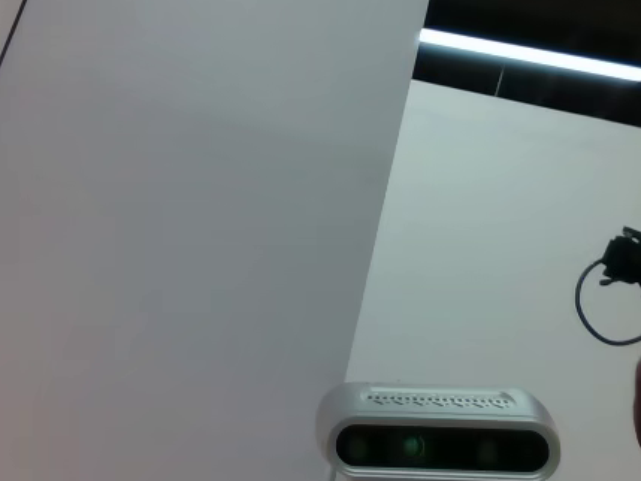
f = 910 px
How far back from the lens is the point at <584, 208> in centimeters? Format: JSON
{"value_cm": 294.5}

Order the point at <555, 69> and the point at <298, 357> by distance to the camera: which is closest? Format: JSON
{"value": "point at <298, 357>"}

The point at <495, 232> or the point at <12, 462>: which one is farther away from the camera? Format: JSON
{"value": "point at <495, 232>"}

